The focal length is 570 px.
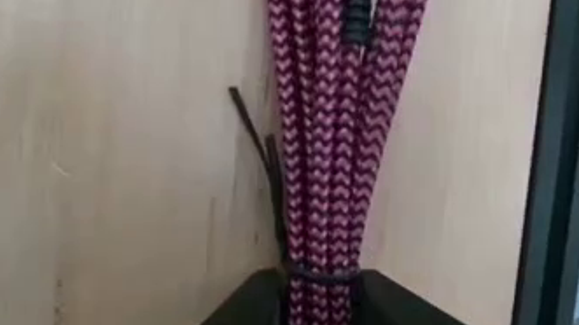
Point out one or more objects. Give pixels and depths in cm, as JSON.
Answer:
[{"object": "black frame rail", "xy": [571, 126], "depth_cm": 14.0}]

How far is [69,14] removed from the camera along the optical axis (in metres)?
0.090

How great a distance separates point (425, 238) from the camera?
0.125m

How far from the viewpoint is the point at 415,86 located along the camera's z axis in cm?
12.1

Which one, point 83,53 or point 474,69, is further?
point 474,69

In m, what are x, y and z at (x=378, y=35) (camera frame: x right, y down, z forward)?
(0.016, -0.022, 0.102)

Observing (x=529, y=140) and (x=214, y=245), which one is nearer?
(x=214, y=245)

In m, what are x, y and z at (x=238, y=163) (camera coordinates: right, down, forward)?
(-0.010, 0.000, 0.105)

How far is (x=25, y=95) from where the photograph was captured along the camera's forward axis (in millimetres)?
88

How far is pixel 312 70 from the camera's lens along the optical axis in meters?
0.101

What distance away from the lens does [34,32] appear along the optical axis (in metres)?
0.088

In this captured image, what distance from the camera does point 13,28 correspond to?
8.7cm

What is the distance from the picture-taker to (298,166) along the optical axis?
0.102 metres

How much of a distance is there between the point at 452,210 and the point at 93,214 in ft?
0.253

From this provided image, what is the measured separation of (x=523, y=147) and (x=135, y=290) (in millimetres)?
94

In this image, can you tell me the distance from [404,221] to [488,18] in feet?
0.157
